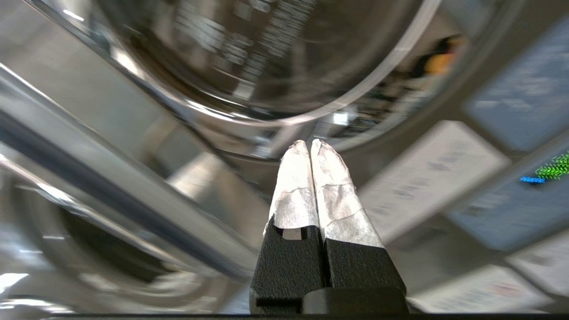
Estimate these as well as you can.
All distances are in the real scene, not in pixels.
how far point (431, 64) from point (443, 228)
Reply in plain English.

The direct distance between point (431, 64) and point (443, 228) works out to 24.1 cm.

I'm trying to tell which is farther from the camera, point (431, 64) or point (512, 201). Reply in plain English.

From the camera's viewpoint, the farther of point (431, 64) and point (512, 201) is point (512, 201).

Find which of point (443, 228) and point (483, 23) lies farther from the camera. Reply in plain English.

Seen from the camera, of point (443, 228) and point (483, 23) the further one is point (443, 228).

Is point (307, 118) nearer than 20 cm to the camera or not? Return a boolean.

false

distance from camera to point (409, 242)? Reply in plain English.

The distance between the lens and point (409, 242) is 46.2 cm.

